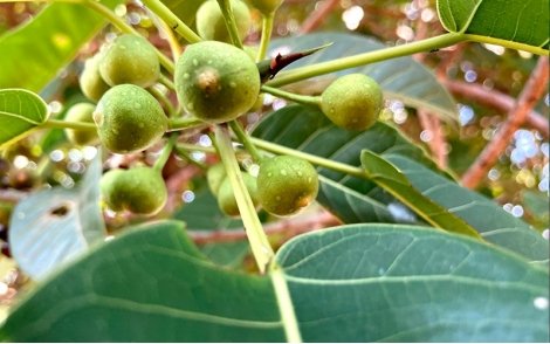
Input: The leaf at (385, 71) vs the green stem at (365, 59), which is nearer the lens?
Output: The green stem
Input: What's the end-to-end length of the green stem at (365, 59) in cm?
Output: Approx. 4.0 centimeters
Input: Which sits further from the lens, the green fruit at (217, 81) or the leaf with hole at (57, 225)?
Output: The leaf with hole
